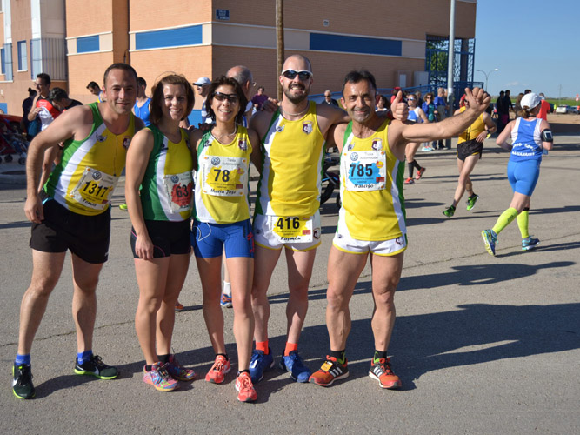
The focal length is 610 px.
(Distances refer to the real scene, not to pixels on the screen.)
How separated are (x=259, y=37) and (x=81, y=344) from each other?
928 inches

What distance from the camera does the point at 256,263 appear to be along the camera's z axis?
4.27m

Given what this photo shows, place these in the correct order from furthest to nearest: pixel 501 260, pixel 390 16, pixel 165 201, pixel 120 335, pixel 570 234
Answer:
pixel 390 16, pixel 570 234, pixel 501 260, pixel 120 335, pixel 165 201

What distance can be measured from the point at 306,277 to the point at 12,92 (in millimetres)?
36262

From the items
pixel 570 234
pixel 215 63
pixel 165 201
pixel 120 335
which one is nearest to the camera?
pixel 165 201

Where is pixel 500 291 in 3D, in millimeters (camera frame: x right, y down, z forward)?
(2193, 766, 6366)

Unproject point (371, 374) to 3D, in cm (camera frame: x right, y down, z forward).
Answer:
(58, 111, 430)

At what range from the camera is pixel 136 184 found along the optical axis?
3867 mm

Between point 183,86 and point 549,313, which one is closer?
point 183,86

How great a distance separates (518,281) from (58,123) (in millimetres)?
5045

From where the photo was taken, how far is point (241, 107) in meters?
4.15

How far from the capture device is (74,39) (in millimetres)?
32009

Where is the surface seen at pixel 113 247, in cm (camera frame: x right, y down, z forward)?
(-233, 40, 808)

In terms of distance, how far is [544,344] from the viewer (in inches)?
195

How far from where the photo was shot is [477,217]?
10306mm

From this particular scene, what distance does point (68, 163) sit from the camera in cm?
403

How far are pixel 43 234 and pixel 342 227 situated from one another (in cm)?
200

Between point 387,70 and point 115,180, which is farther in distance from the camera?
point 387,70

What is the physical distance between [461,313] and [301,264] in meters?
2.12

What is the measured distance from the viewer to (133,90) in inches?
160

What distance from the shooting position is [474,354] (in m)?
4.76

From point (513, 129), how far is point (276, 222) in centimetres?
523
